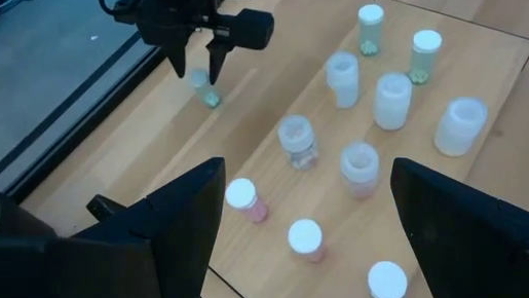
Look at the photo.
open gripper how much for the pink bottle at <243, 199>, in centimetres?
My estimate is 2.1 centimetres.
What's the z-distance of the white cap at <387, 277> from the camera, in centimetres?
23.2 centimetres.
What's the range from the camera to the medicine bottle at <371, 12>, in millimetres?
About 368 millimetres from the camera.
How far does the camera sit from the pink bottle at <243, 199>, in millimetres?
Estimated at 285 millimetres.
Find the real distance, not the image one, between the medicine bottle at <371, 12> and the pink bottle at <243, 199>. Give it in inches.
I'd say 9.6 inches.
